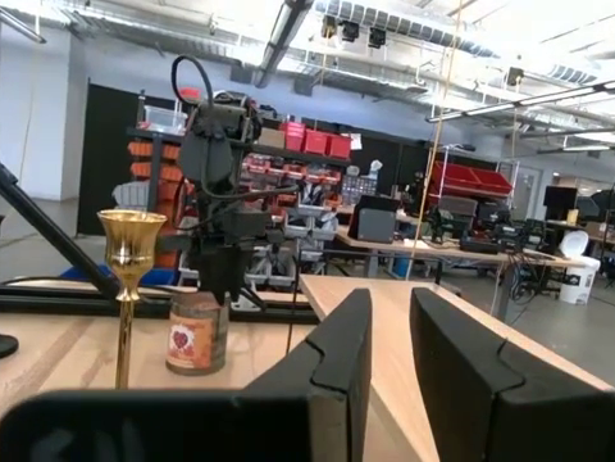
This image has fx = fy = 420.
The front-to-back separation from the spot at column 35, row 225 back to the spot at column 45, row 96 is 377 centimeters.
The distance from the spot at column 265, row 31 to the spot at column 45, row 96 is 232 centimeters.
The spot at column 308, row 134 is at a depth of 236 centimeters.
